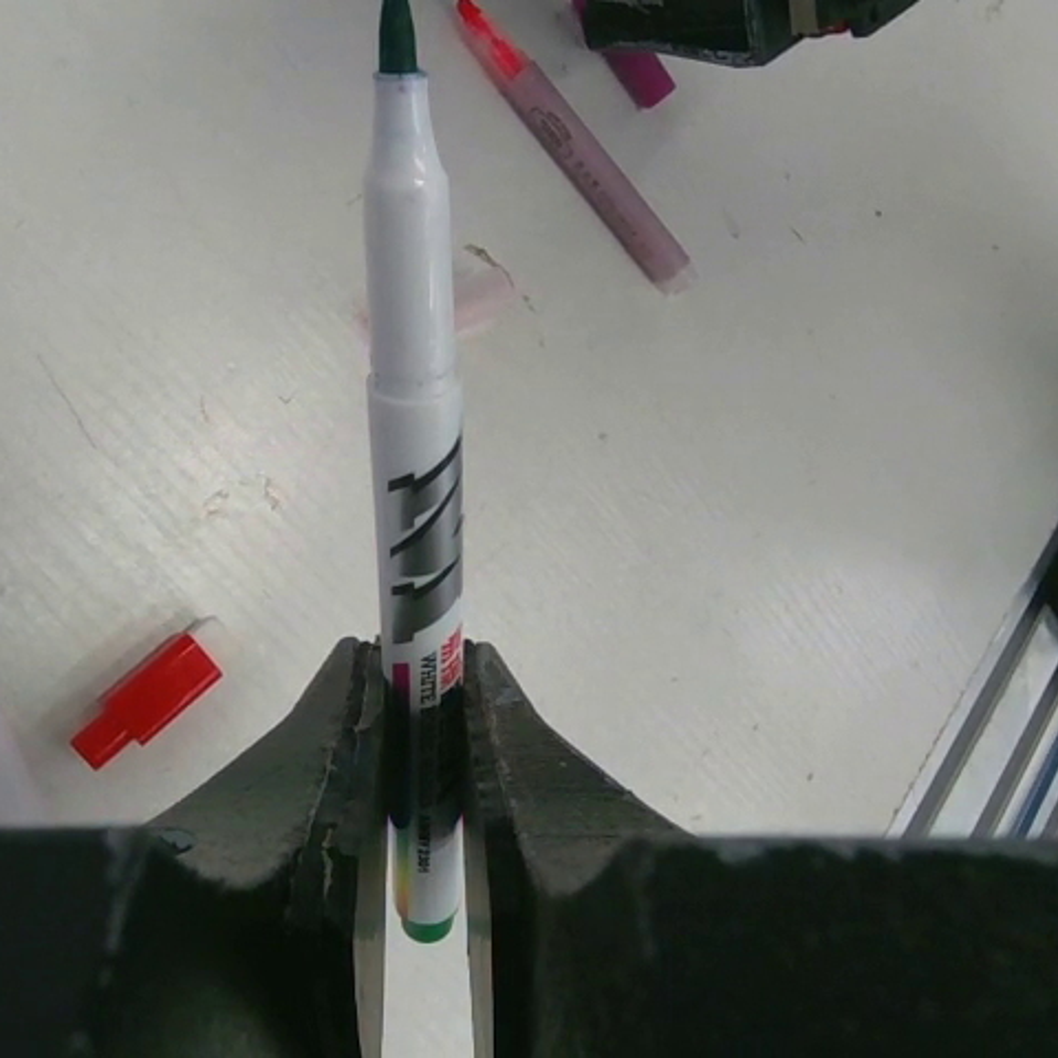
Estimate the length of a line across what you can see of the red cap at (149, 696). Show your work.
Real size ≈ 3.3 cm
Edges: (80, 757), (201, 651)
Apparent size = sqrt((201 - 80)^2 + (757 - 651)^2) = 161 px
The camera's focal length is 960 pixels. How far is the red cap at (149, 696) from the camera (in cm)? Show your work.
Distance = focal length * real size / apparent size = 960 * 3.3 / 161 = 19.7 cm
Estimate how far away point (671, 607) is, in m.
0.289
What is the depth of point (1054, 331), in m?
0.398
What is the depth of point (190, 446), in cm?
22.5
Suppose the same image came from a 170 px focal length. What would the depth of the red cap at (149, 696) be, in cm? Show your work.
Distance = focal length * real size / apparent size = 170 * 3.3 / 161 = 3.5 cm
